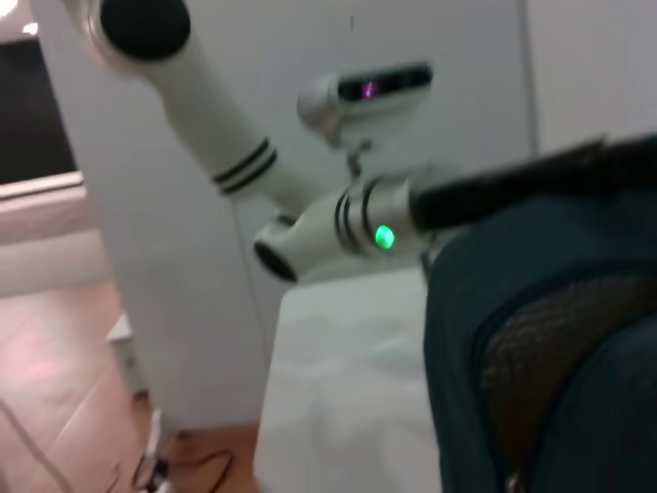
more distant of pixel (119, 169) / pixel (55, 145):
pixel (55, 145)
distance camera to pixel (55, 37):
4.7ft
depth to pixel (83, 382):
7.7ft
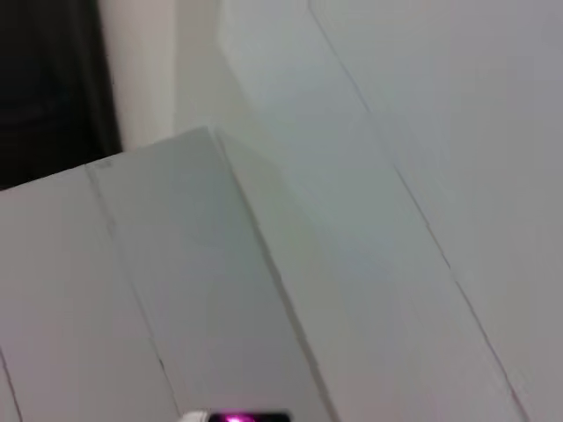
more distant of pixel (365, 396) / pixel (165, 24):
pixel (165, 24)
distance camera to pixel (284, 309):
4.7ft
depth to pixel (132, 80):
7.2ft
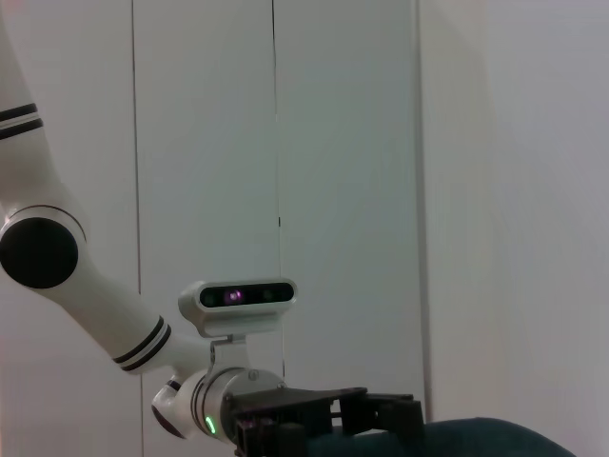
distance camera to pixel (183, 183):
4.8ft
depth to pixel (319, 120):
4.7ft
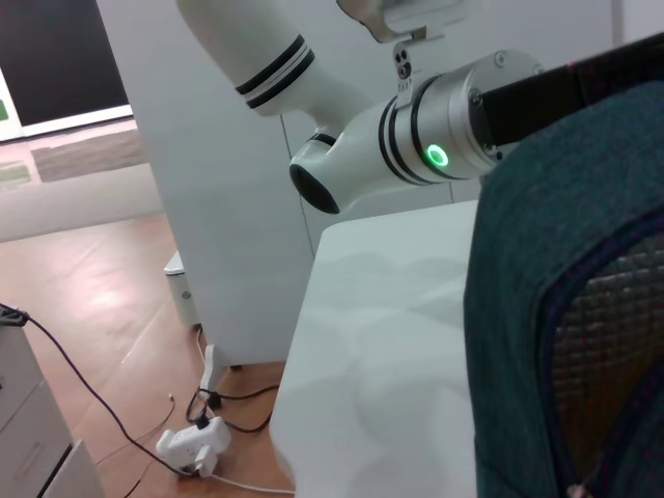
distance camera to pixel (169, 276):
6.9ft
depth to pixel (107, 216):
11.8ft
